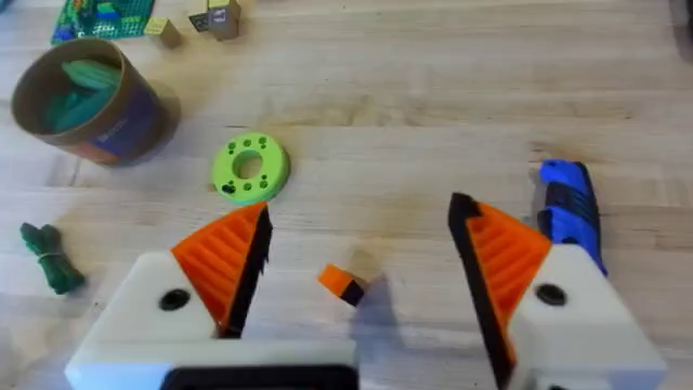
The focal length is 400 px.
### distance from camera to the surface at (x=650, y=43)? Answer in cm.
The depth is 46.8 centimetres.

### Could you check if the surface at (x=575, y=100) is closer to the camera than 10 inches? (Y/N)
N.

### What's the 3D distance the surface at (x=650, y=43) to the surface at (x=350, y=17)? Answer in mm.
Best guess: 370 millimetres.

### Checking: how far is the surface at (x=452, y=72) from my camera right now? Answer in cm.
It's about 49.4 centimetres away.

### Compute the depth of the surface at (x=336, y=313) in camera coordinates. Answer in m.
I'd estimate 0.409 metres.

